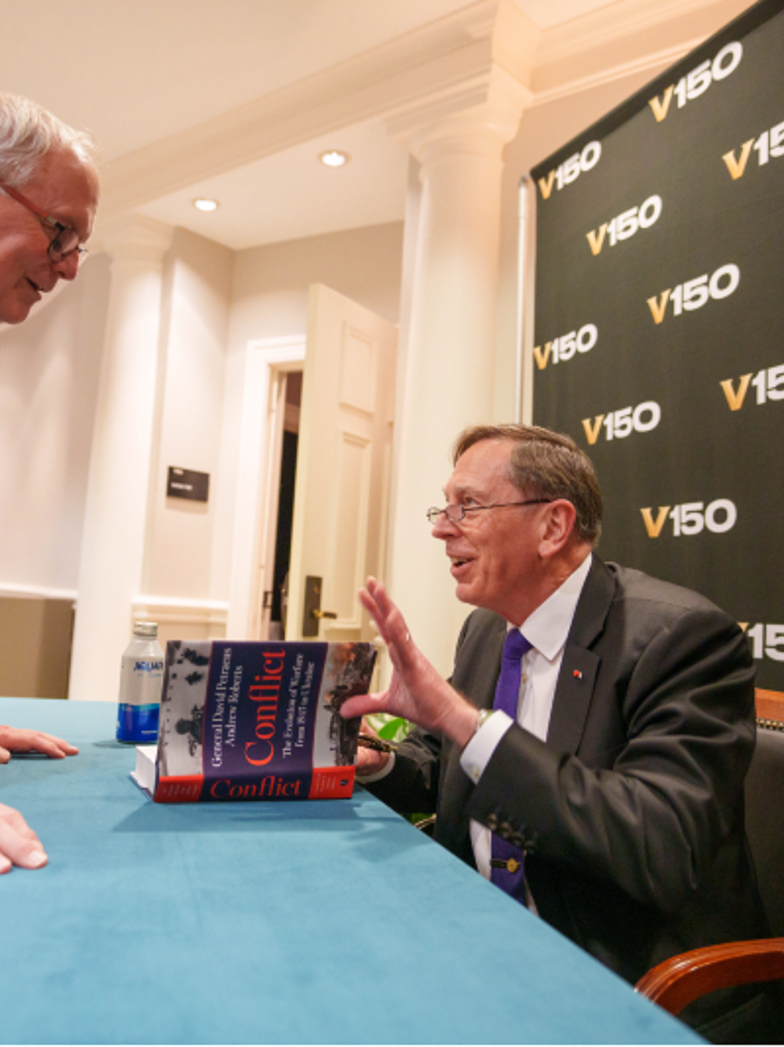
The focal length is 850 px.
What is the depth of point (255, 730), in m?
1.074
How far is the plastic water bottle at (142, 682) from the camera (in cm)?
145.3
